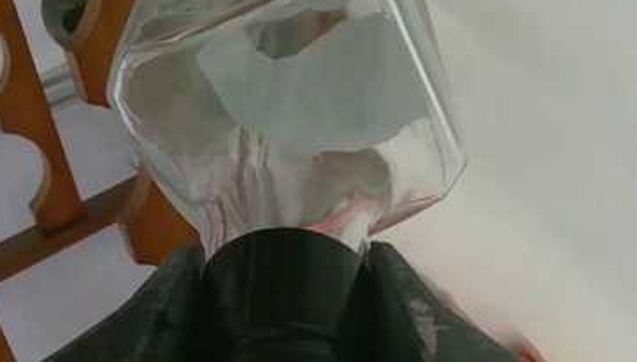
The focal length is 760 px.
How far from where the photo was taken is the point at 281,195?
0.139 meters

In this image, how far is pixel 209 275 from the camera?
0.120 metres

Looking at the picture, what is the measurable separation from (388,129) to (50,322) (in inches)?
21.75

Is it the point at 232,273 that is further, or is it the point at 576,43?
the point at 576,43

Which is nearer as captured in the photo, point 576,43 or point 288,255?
point 288,255

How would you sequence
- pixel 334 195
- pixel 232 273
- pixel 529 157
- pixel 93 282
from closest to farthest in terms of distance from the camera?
pixel 232 273 < pixel 334 195 < pixel 529 157 < pixel 93 282

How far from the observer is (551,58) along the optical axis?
32.1cm

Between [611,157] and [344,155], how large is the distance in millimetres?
207

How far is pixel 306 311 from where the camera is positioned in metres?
0.113

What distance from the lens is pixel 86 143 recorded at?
2.411 ft

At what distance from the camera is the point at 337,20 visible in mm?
149

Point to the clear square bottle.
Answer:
(286,50)

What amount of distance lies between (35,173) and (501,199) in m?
0.488

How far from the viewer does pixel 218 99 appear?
0.488ft

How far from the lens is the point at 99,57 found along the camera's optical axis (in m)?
0.334

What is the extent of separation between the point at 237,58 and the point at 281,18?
0.012 metres

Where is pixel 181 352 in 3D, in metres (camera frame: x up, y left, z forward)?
(-0.020, 0.016, 0.088)

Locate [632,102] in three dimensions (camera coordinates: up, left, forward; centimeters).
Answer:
(3.1, -12.3, 30.0)
